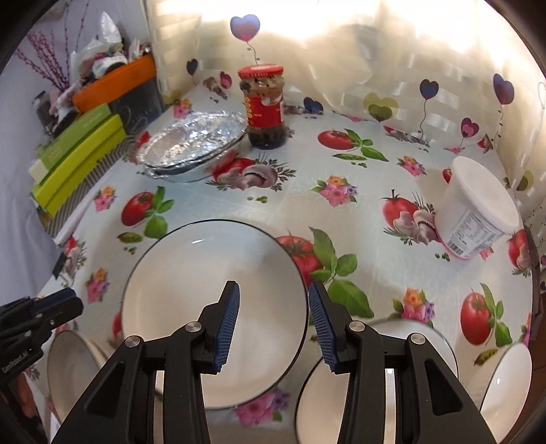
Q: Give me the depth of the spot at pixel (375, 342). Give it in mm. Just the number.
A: 68
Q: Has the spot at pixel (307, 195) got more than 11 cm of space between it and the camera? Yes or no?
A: Yes.
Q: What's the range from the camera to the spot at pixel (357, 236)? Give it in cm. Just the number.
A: 22.2
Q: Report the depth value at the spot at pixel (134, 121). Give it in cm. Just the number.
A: 44.3
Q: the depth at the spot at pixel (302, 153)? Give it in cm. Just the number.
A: 31.7
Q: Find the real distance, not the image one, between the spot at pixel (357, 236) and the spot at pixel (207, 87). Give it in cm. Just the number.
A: 47.5
